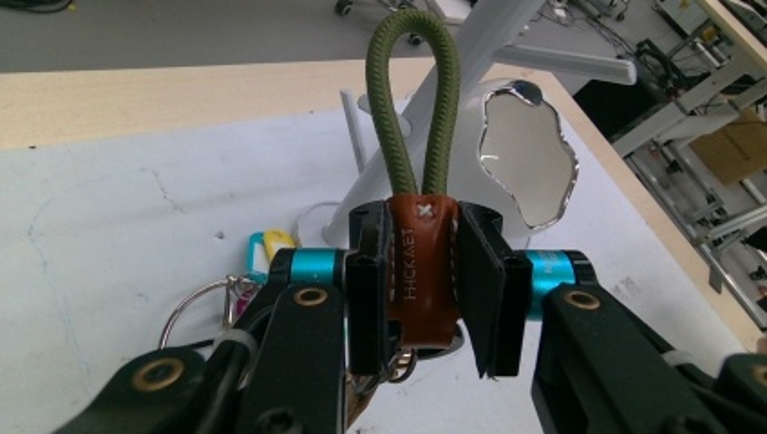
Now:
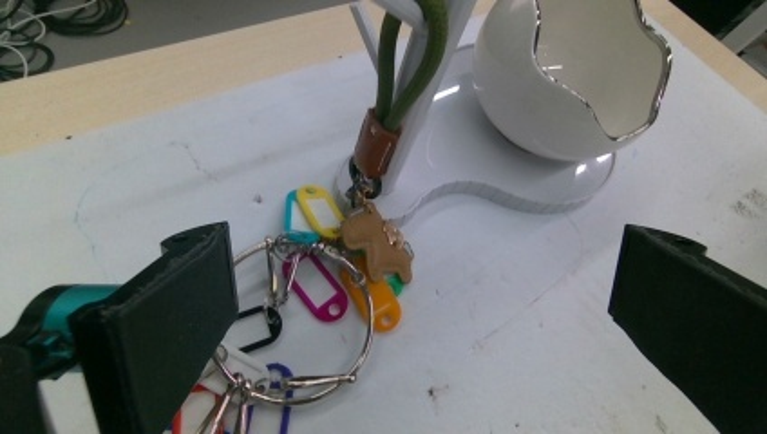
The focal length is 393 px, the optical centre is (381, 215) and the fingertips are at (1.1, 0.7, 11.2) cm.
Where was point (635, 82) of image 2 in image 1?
[551, 182]
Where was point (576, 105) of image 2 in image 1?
[505, 196]
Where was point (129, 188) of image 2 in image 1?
[91, 208]
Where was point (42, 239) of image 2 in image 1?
out of view
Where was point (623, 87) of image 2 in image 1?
[541, 184]
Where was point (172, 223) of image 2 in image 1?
[132, 249]
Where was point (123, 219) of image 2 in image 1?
[81, 239]
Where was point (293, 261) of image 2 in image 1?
[249, 299]
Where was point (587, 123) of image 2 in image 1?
[511, 212]
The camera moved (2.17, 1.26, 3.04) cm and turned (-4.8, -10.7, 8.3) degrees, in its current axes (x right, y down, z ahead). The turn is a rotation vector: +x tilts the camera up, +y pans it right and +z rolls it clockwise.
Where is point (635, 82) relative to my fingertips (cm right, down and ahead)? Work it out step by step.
Same point in image 1: (551, 182)
Lens distortion: small
With the camera's turn undone = (551, 182) rotated by (4.8, 10.7, -8.3) degrees = (640, 110)
Parallax in y = 110 - 82 = 28 px
Pixels from centre = 110 - 215 = -105 px
Depth = (focal length * move down - pixels from centre * move ahead) / parallax = (393 * 1.26 - (-105) * 3.04) / 28 = (495.18 - (-319.2)) / 28 = 814.38 / 28 = 29.1 cm
Right of the camera ~ 19.0 cm
Down from the camera ~ -10.0 cm
From the fingertips = (right, down, depth) - fingertips = (19.0, -10.0, 29.1) - (1.1, 0.7, 11.2) = (17.9, -10.7, 17.9) cm
Would the fingertips close on that exact spot? no
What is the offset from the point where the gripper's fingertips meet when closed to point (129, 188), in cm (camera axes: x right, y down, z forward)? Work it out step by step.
Same point in image 1: (91, 208)
Lens distortion: small
With the camera's turn undone = (91, 208) rotated by (4.8, 10.7, -8.3) degrees = (191, 210)
Parallax in x = 191 - 129 = 62 px
Pixels from centre = 191 - 381 = -190 px
Depth = (focal length * move right - pixels from centre * move ahead) / parallax = (393 * 2.17 - (-190) * 3.04) / 62 = (852.81 - (-577.6)) / 62 = 1430.41 / 62 = 23.1 cm
Right of the camera ~ -15.0 cm
Down from the camera ~ -1.6 cm
From the fingertips = (right, down, depth) - fingertips = (-15.0, -1.6, 23.1) - (1.1, 0.7, 11.2) = (-16.1, -2.3, 11.9) cm
Would the fingertips close on that exact spot? no
